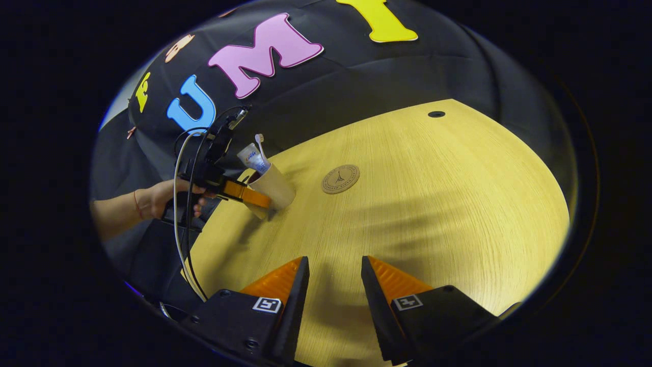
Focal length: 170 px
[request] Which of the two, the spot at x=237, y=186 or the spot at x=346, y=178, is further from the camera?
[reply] The spot at x=346, y=178.
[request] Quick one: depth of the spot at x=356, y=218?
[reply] 250 mm.
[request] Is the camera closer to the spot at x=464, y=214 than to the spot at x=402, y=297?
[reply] No.
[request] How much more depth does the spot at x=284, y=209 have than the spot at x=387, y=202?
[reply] 120 mm.
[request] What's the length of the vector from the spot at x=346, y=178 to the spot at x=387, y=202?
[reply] 122 mm.
